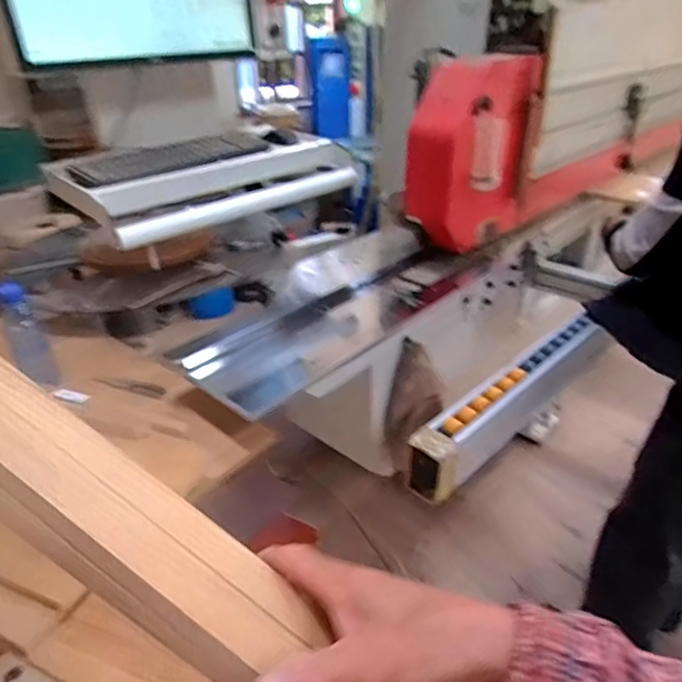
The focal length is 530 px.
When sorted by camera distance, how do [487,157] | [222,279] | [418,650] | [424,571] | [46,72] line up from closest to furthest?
[418,650] < [46,72] < [487,157] < [222,279] < [424,571]

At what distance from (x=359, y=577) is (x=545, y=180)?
6.018 feet

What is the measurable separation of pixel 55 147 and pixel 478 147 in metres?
1.853

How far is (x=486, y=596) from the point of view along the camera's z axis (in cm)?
149.8

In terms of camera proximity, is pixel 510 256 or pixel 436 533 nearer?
pixel 510 256

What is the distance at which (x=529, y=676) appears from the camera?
268 millimetres

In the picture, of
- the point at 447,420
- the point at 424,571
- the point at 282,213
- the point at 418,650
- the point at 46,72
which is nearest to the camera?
the point at 418,650

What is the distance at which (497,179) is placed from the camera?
1.108 metres

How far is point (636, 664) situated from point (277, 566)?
0.207 m

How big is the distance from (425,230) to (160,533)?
3.236ft

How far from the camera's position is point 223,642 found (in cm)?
29.6

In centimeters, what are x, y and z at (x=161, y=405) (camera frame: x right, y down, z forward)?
(-30.3, 10.9, 90.2)

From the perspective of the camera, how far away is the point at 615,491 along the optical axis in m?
1.698

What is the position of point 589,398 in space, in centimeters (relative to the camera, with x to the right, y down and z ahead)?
(91.0, 21.2, 195.2)

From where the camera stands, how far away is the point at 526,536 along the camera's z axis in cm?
159.6

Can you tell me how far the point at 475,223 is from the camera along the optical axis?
47.25 inches

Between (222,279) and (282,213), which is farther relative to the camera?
(282,213)

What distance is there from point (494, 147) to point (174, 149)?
2.182ft

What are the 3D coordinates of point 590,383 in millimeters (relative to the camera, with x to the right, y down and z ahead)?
(906, 156, 1937)

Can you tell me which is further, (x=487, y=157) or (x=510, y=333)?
(x=510, y=333)

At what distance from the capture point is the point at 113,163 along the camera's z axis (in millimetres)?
1066

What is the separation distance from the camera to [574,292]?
1.421 m

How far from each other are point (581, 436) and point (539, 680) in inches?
72.71
